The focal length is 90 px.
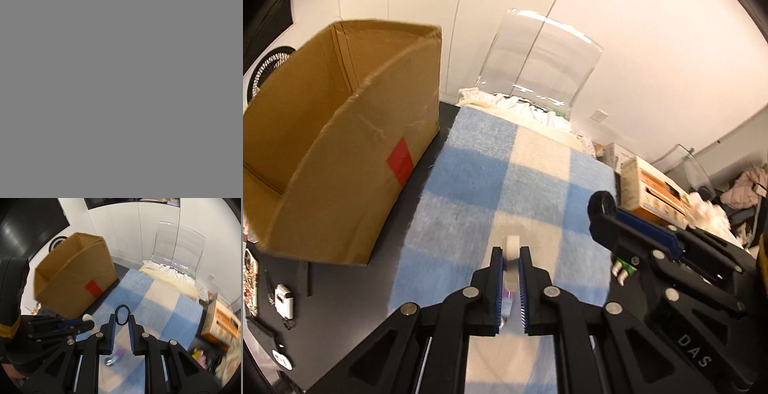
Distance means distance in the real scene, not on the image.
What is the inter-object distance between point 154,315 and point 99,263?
26.3 cm

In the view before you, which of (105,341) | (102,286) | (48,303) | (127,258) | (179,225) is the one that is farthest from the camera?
(127,258)

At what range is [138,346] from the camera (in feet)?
0.223

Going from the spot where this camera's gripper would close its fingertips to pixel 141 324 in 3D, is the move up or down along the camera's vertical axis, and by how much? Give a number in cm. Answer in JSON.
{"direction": "down", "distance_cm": 7.0}

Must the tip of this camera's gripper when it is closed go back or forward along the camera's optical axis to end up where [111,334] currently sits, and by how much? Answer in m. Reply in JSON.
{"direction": "back", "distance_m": 0.047}

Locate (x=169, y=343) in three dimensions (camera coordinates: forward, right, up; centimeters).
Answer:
(6.4, 4.2, -4.3)

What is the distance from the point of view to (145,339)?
74 mm

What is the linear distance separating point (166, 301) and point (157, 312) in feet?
0.179

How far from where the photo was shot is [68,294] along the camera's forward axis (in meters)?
0.267

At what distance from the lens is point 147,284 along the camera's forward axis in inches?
14.75

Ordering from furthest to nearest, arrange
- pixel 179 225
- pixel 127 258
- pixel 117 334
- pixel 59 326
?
1. pixel 127 258
2. pixel 179 225
3. pixel 117 334
4. pixel 59 326

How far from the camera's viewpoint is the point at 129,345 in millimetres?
275

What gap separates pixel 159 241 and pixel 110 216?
0.738 m

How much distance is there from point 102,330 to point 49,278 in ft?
1.638

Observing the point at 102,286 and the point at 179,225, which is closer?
the point at 102,286

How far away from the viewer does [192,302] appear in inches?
11.51

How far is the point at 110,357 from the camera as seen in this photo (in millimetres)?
262

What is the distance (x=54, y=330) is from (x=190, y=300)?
42.7cm

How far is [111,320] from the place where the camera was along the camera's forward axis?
0.346ft

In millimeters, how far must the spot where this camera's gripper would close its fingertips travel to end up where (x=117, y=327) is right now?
203

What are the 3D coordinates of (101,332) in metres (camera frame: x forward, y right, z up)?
(0.084, -0.019, -0.038)

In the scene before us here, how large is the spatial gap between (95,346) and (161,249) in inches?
35.31

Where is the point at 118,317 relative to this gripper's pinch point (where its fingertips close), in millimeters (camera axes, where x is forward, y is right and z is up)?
(202, -8, -51)

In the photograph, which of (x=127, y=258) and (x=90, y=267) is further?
(x=127, y=258)

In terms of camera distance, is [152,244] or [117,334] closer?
[117,334]

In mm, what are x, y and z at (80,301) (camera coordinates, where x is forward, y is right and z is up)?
(327, -150, -32)

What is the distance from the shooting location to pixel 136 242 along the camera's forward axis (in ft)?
3.512
